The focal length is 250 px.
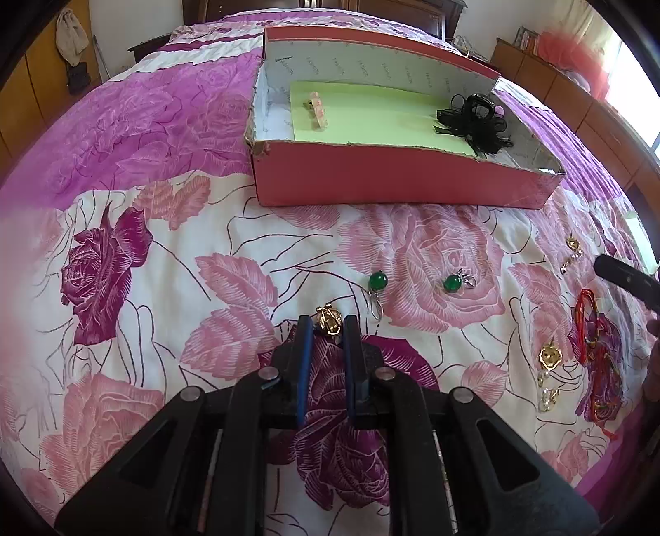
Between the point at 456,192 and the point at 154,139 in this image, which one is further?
the point at 154,139

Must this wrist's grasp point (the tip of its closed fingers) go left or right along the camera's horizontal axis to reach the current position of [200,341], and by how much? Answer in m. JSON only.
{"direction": "left", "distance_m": 0.054}

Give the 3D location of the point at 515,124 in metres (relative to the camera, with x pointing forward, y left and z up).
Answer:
(0.201, -0.222, 0.162)

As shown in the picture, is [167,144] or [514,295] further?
[167,144]

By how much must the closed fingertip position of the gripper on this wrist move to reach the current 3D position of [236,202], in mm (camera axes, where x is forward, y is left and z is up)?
(11, 53, 71)

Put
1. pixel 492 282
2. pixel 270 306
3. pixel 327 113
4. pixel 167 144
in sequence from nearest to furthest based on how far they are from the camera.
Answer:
pixel 270 306 → pixel 492 282 → pixel 167 144 → pixel 327 113

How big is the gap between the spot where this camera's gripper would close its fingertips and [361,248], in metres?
0.05

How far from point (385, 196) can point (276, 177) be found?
6.6 centimetres

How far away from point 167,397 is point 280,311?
65 millimetres

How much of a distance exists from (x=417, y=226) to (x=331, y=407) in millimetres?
115

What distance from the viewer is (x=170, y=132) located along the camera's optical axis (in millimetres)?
183

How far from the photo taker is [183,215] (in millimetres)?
131

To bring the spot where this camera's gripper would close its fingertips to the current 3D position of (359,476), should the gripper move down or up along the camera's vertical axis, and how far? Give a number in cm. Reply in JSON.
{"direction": "down", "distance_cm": 5.3}

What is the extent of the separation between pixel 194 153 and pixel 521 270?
10.13 inches

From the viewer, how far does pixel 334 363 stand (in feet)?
0.34

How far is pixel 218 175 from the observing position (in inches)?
5.96

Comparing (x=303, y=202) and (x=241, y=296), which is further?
(x=303, y=202)

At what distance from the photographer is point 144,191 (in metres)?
0.14

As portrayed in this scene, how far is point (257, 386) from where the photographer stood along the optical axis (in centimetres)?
6.6

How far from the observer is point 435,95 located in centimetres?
22.9

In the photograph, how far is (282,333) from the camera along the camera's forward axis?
0.346ft

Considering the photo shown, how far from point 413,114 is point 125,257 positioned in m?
0.29

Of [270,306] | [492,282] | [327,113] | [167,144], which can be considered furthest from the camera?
[327,113]

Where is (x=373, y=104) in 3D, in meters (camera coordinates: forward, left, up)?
(0.228, -0.051, 0.167)

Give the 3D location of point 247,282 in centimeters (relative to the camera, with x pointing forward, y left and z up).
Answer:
(11.5, 3.7, -0.9)

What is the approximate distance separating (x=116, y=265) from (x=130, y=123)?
19.7cm

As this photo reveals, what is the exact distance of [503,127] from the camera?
20.3cm
